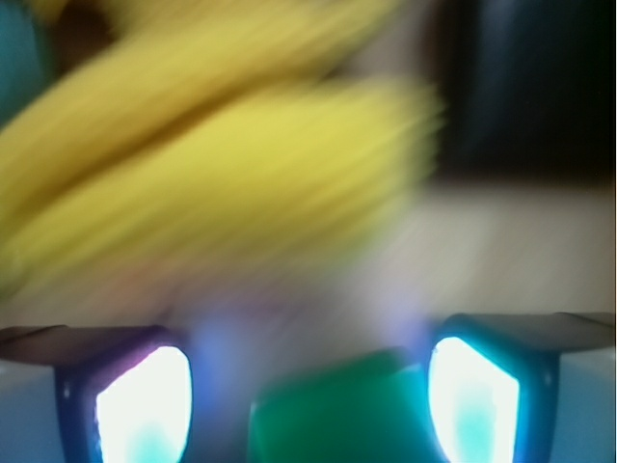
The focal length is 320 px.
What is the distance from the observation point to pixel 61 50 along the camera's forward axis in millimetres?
81

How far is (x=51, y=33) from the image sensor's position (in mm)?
81

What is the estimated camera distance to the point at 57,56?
0.081 m
